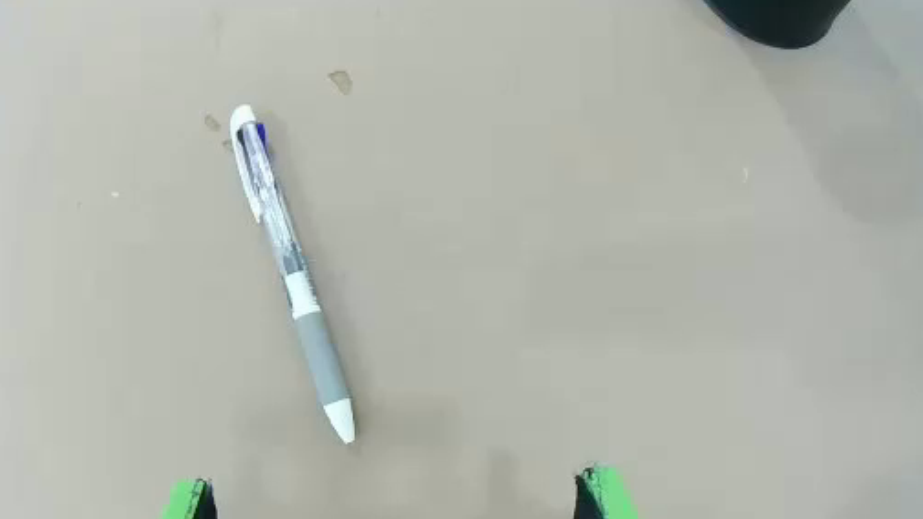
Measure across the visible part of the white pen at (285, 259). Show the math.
Actual size: about 14.2 cm
Opposite edges: (237, 109), (345, 442)
Size in pixels = sqrt((345 - 237)^2 + (442 - 109)^2) = 350 px
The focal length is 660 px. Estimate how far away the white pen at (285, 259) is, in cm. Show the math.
Distance = focal length * actual size / size in pixels = 660 * 14.2 / 350 = 26.8 cm
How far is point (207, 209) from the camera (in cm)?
26.7
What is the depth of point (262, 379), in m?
0.257
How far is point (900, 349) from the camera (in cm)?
22.0
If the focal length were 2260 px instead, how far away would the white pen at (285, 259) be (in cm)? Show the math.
Distance = focal length * actual size / size in pixels = 2260 * 14.2 / 350 = 91.7 cm
